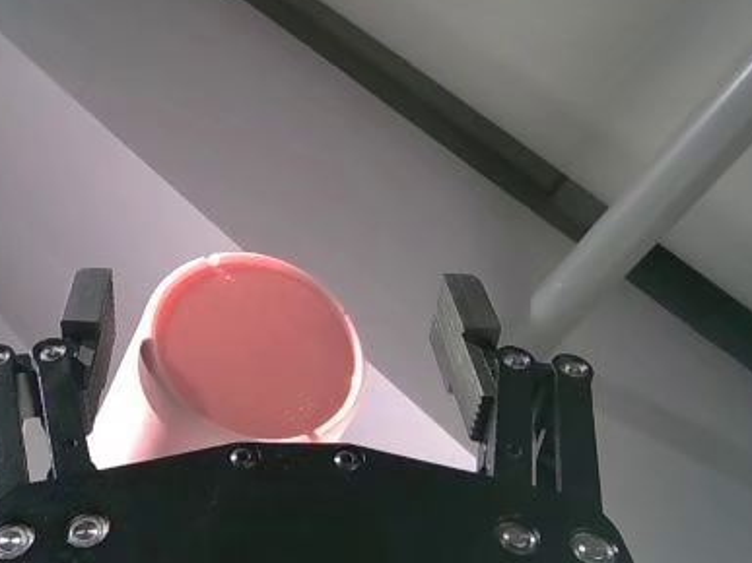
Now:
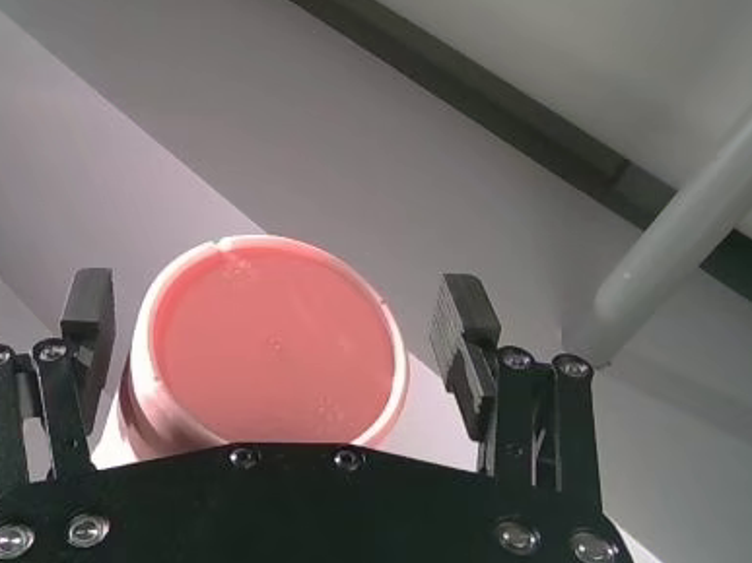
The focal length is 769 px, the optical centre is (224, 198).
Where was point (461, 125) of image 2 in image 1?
[412, 135]
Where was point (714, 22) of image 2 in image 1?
[647, 51]
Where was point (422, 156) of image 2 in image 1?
[374, 164]
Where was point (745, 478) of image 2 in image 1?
[656, 474]
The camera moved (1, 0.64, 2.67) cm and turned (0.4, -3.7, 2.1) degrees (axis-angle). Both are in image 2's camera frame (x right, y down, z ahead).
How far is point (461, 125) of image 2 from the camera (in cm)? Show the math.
Same point in image 1: (412, 135)
Lens distortion: small
With the camera's turn undone = (412, 135) rotated by (-0.4, 3.7, -2.1) degrees = (463, 131)
Disparity in y = 131 - 125 = 6 px, too small to triangulate
Depth by eye: about 92.9 cm
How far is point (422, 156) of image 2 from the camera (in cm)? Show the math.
Same point in image 1: (374, 164)
Lens distortion: small
With the camera's turn undone = (374, 164) rotated by (-0.4, 3.7, -2.1) degrees = (425, 162)
Disparity in y = 162 - 156 = 6 px, too small to triangulate
Depth by eye: about 87.2 cm
